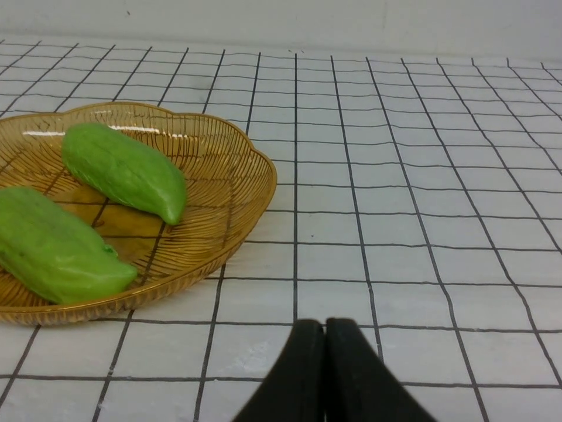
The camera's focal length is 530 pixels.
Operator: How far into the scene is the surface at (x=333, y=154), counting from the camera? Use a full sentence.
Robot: The distance between the camera and the surface at (x=333, y=154) comes out to 49.7 cm.
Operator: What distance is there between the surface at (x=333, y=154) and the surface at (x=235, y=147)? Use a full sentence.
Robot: As the crow flies, the surface at (x=333, y=154) to the surface at (x=235, y=147) is 10.3 cm.
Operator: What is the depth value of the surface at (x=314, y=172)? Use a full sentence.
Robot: Looking through the camera, the surface at (x=314, y=172) is about 46.7 cm away.
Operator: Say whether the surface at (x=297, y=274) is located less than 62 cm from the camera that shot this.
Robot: yep
